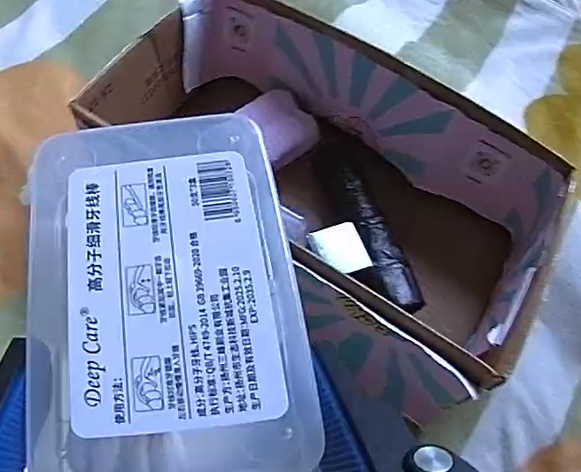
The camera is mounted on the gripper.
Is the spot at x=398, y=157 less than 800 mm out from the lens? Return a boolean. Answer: true
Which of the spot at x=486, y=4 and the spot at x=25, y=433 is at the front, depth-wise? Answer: the spot at x=25, y=433
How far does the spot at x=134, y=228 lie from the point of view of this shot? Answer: 111 mm
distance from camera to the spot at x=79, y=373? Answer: 94 mm
